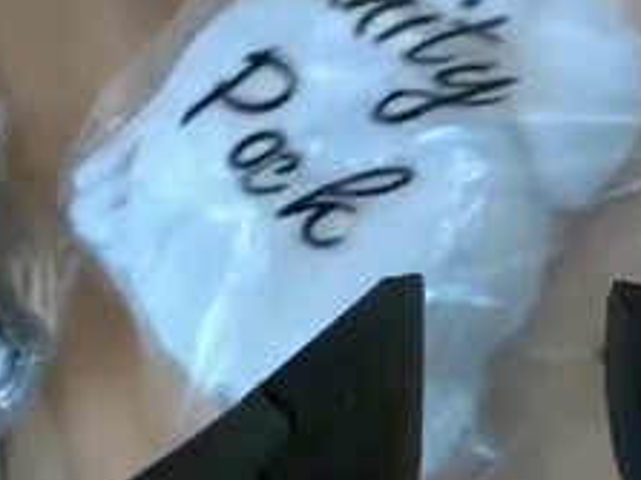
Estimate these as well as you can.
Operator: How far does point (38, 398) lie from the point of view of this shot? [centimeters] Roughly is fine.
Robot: ~19 cm
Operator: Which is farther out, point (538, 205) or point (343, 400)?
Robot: Point (538, 205)
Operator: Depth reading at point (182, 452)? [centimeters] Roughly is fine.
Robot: ~7 cm
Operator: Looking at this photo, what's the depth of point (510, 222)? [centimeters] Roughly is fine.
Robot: ~12 cm
